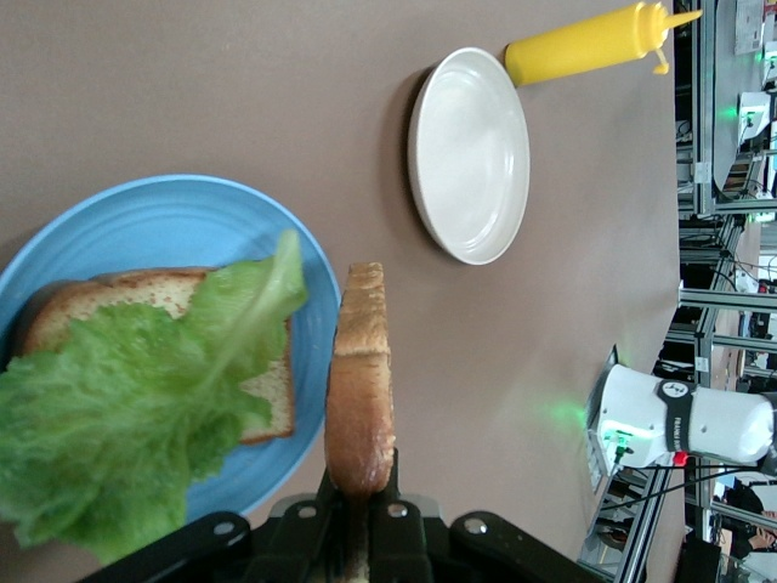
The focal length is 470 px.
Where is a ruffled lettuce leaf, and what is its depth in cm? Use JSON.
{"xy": [109, 425], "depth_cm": 21.4}
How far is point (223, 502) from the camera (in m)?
0.291
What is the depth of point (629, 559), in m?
1.433
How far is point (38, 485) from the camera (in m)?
0.200
